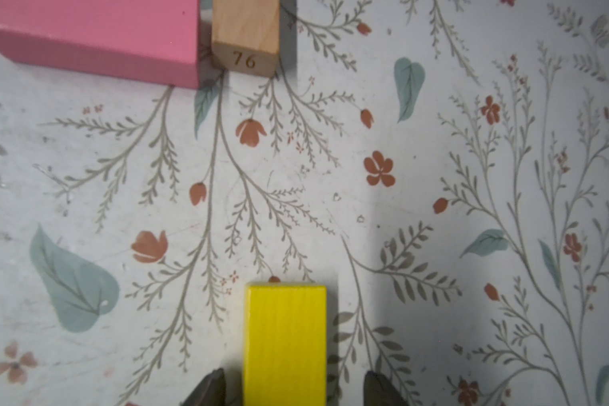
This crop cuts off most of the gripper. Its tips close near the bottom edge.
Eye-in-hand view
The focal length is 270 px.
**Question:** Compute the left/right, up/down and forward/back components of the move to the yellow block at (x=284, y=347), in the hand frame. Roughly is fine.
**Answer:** The arm brings its fingertips to the yellow block at (x=284, y=347) by translating the gripper 5 mm to the left, 18 mm up and 1 mm forward.

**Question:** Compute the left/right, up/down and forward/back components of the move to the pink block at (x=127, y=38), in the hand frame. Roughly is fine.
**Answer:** The arm brings its fingertips to the pink block at (x=127, y=38) by translating the gripper 56 mm to the left, 102 mm up and 41 mm forward.

